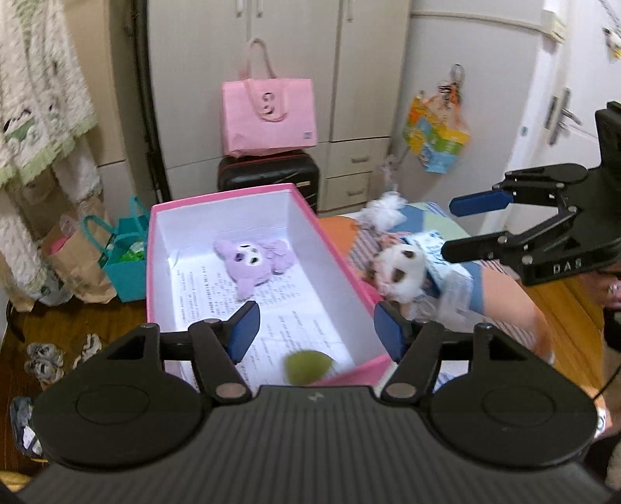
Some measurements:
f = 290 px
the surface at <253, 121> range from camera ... 0.90 meters
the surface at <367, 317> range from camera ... 0.27 meters
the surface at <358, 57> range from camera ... 1.00 meters
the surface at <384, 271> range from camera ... 0.38 meters
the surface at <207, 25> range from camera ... 0.71 meters
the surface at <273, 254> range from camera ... 0.41 meters
